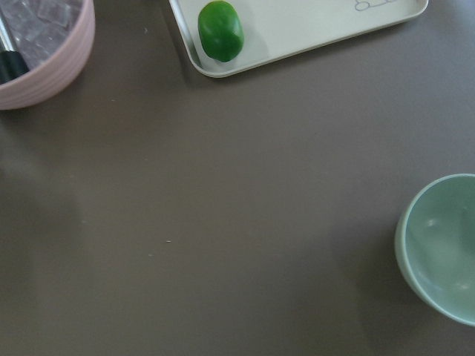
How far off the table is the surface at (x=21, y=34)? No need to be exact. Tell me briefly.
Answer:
It's 51 millimeters up.
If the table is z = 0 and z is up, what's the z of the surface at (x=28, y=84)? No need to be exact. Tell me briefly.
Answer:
It's 83 millimeters up.
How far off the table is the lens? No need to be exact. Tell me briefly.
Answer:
It's 358 millimeters up.
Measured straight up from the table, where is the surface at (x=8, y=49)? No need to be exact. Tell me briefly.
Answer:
It's 79 millimeters up.
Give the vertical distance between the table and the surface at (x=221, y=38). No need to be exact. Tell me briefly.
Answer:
It's 40 millimeters up.
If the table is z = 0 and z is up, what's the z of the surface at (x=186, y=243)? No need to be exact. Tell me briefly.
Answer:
Its height is 0 millimeters.
